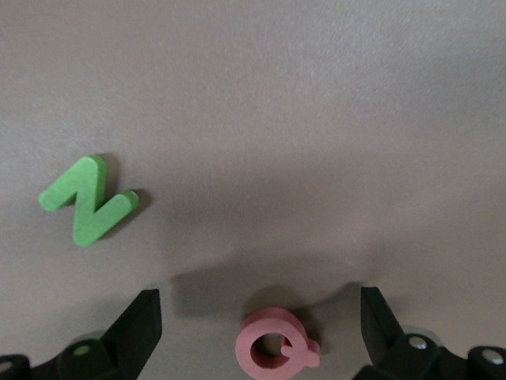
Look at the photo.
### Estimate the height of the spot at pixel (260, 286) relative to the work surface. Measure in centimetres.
0.0

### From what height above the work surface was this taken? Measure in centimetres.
14.3

